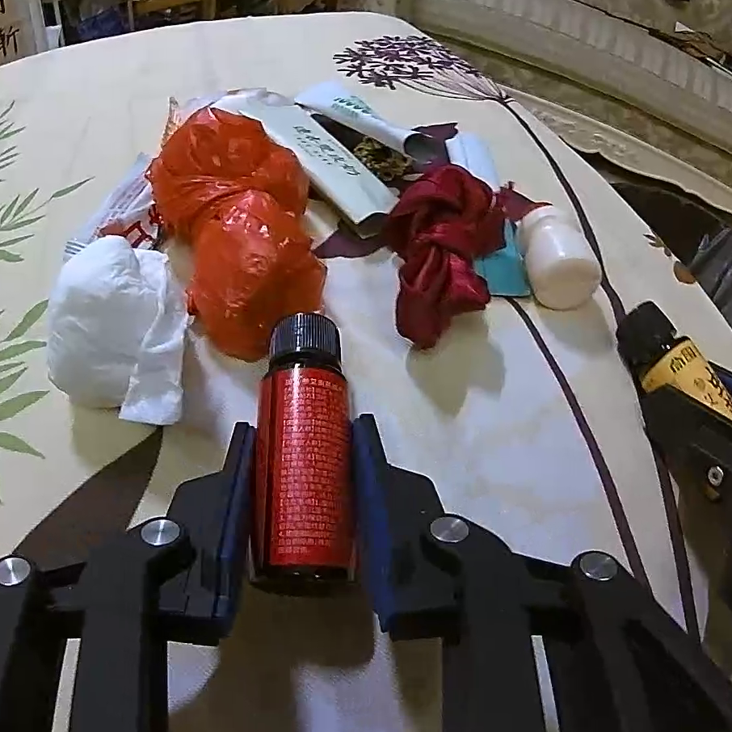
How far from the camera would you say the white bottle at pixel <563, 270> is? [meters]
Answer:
0.149 m
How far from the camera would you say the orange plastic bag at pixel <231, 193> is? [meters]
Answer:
0.153 m
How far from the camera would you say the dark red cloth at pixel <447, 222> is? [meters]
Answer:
0.163 m
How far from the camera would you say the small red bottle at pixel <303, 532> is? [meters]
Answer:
0.092 m
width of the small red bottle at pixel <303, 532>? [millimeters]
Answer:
21 mm
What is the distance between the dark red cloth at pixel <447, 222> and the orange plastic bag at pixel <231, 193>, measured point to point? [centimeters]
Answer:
7.3 cm
